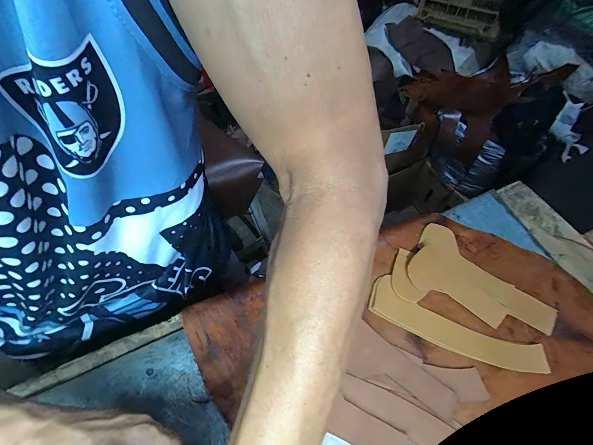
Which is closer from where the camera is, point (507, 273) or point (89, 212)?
point (89, 212)

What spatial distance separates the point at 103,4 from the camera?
0.408 feet

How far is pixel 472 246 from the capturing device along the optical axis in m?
0.419

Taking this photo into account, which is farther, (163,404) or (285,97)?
(163,404)

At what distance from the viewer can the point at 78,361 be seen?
315 mm

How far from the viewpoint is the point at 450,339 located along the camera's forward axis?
1.156 ft

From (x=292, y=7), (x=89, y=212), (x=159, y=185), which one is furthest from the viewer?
(x=159, y=185)

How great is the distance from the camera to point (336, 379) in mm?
152

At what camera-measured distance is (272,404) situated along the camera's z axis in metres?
0.141

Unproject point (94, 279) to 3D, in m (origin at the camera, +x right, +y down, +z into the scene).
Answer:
(-0.184, 0.051, 0.256)

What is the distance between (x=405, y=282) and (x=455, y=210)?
16.9cm

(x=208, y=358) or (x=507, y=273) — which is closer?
(x=208, y=358)

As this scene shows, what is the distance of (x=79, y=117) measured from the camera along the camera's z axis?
144 mm

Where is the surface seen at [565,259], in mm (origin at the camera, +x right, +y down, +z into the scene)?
(410, 56, 429)

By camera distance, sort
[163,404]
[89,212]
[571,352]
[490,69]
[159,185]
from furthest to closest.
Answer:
[490,69]
[571,352]
[163,404]
[159,185]
[89,212]

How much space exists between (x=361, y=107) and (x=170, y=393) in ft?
1.119

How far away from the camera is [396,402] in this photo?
311 millimetres

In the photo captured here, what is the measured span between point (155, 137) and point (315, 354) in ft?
0.553

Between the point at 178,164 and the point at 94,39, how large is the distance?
9.5 cm

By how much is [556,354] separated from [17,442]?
1.780 feet

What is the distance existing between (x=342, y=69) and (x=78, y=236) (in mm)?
212

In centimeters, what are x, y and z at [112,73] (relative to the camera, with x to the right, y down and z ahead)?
(-9.7, -7.8, 14.8)

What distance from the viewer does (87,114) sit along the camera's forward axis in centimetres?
14.6
